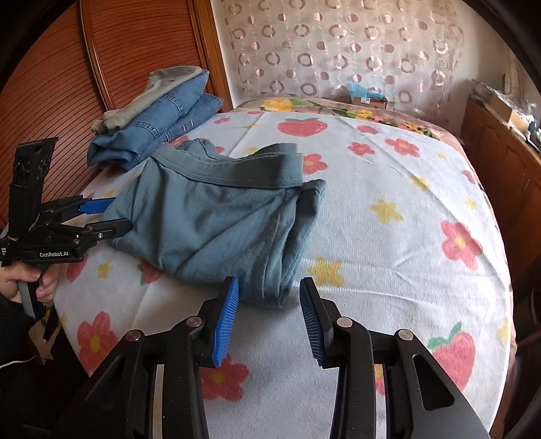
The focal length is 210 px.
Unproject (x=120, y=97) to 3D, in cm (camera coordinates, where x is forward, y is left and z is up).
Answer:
(59.8, 65.4, 58.1)

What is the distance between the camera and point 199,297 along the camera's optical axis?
0.143m

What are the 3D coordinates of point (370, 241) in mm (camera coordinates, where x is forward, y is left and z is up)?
(155, -79, -8)

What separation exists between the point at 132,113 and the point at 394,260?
1.387 ft

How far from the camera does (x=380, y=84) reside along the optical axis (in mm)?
1339

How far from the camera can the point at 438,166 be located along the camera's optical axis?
211 millimetres

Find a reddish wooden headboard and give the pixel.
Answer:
(135, 43)

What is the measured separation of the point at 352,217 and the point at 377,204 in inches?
1.30

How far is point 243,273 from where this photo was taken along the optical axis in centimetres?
14.1

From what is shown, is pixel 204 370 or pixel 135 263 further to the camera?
pixel 135 263

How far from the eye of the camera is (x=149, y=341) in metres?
0.066

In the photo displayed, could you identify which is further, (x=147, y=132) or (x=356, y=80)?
(x=356, y=80)

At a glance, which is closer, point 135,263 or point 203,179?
point 135,263

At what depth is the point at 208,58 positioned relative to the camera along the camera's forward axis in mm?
956

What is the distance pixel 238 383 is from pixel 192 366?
68 mm

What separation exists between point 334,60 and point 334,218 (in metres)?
1.968

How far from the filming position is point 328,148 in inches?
9.97

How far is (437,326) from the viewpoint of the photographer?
0.101 metres
